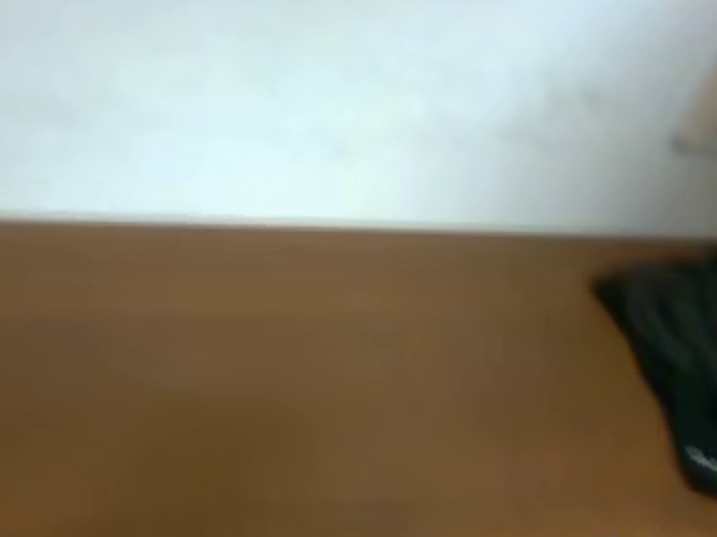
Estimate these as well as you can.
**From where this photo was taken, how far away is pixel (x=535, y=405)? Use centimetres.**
approximately 80.2cm

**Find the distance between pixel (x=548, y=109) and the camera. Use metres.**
approximately 0.956m

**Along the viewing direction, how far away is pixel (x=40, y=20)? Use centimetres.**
approximately 67.6cm

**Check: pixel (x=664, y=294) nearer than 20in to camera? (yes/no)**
no

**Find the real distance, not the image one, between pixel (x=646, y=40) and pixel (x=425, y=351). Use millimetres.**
approximately 421mm

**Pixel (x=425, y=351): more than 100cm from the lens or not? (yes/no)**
no

